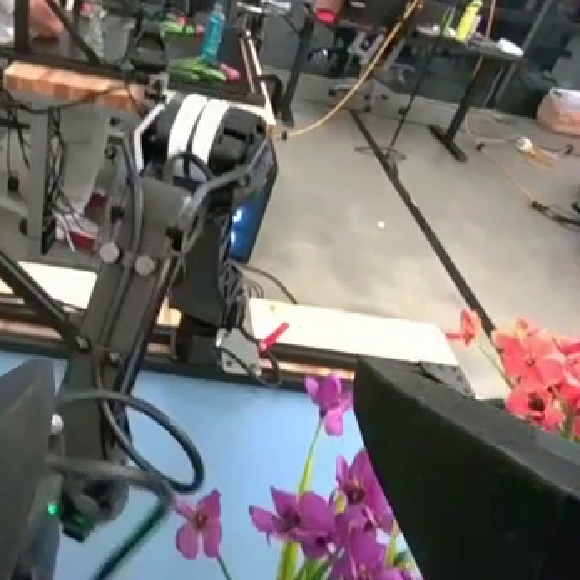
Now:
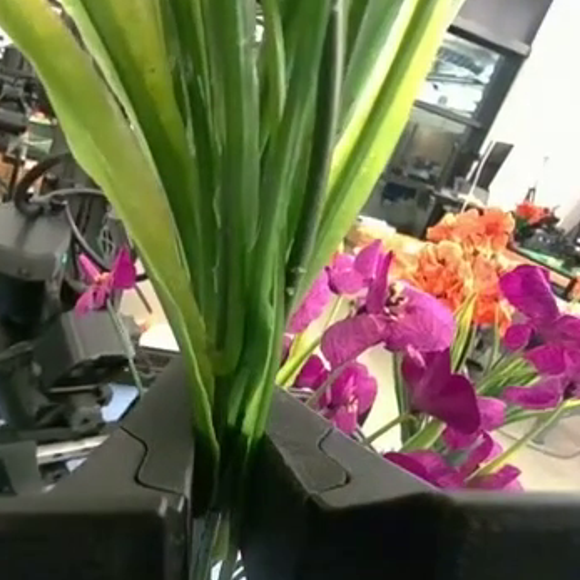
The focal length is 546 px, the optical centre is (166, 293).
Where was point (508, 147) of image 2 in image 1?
out of view
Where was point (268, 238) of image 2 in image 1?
moved
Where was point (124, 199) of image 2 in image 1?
moved
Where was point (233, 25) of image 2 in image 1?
out of view
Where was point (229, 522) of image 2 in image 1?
moved
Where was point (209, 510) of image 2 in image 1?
moved
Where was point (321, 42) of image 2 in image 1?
out of view
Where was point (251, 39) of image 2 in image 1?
out of view
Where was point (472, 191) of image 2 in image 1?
out of view
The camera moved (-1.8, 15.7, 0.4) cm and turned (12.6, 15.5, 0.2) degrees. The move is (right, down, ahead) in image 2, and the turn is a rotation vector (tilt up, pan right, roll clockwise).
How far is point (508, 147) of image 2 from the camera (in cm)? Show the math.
In image 1: out of view, so can't triangulate
Depth ≈ 396.7 cm
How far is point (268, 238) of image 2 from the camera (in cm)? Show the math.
In image 1: it moved, so can't triangulate
Depth ≈ 7.4 cm
